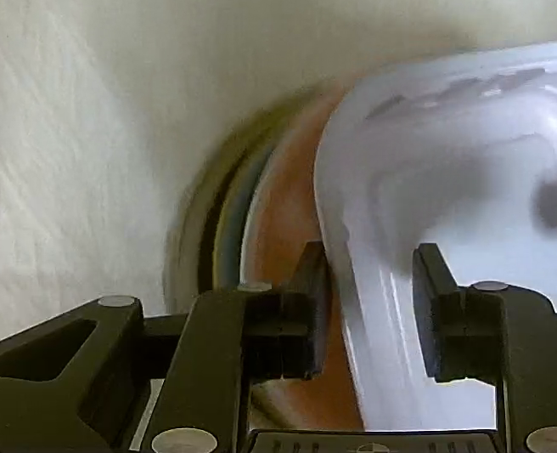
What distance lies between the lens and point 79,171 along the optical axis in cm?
27.3

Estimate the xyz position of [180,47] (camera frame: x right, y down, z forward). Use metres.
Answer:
(-0.050, -0.087, 0.305)

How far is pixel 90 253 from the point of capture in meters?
0.271

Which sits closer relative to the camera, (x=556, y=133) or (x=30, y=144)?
(x=556, y=133)

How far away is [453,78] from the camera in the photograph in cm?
15.2

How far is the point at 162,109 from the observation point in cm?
29.6

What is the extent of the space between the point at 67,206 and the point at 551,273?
0.196m

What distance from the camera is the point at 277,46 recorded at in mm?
323

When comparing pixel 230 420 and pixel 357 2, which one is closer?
pixel 230 420

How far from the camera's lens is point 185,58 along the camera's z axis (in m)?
0.305

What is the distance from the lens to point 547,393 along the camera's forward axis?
0.072 m

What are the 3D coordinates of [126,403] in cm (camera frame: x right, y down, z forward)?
(-2.2, 2.5, 8.6)

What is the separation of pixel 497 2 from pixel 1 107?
0.996 feet

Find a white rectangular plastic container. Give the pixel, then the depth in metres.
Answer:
[497,157], 0.178 metres

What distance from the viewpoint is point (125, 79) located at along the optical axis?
290mm

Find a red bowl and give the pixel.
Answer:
(292,189)

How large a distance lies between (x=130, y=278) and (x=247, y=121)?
0.096 meters

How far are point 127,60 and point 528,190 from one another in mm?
196

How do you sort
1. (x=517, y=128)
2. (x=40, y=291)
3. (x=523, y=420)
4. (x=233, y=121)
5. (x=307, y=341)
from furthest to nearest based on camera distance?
(x=233, y=121) > (x=40, y=291) > (x=517, y=128) > (x=307, y=341) > (x=523, y=420)
